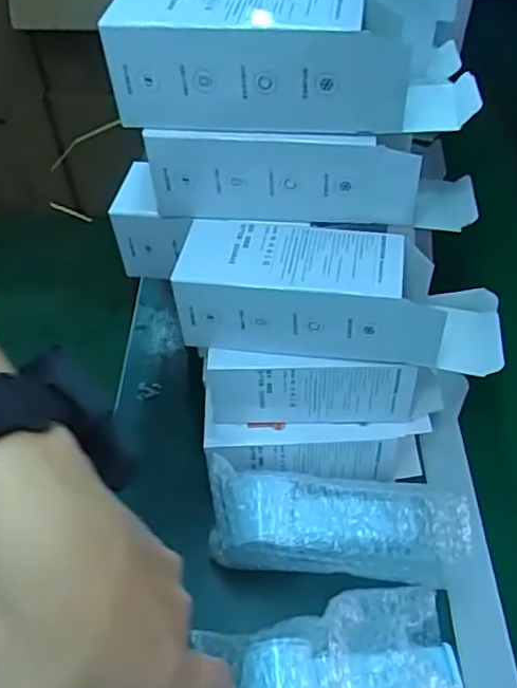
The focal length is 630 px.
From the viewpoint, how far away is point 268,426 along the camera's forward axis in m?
0.53

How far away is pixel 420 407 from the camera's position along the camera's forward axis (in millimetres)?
531

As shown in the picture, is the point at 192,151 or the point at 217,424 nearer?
the point at 192,151

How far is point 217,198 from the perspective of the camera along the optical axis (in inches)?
18.76

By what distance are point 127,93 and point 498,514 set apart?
1.25 metres

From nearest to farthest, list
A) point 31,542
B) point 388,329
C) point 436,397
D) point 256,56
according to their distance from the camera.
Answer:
1. point 31,542
2. point 256,56
3. point 388,329
4. point 436,397

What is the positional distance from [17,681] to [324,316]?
0.30m

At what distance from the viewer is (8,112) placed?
1.79 metres

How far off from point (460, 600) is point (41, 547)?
0.37 m

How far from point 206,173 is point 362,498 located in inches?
10.81

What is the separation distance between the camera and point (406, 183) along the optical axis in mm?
446

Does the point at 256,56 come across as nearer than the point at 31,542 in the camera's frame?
No

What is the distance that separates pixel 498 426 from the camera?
4.337 feet

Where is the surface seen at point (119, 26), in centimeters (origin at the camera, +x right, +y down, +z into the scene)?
(-8.6, -19.7, 40.0)

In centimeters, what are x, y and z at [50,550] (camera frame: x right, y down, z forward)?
(-7.1, 7.0, 21.8)

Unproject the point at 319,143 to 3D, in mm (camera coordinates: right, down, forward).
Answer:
(42, -137, 433)

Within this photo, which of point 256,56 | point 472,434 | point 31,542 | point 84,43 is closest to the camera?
point 31,542

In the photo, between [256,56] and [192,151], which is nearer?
[256,56]

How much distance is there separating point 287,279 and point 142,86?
0.525 ft

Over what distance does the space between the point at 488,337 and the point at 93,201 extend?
171.3 centimetres

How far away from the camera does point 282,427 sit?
0.53 meters

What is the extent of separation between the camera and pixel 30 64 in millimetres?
1670

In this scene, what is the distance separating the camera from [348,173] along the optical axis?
1.457 feet
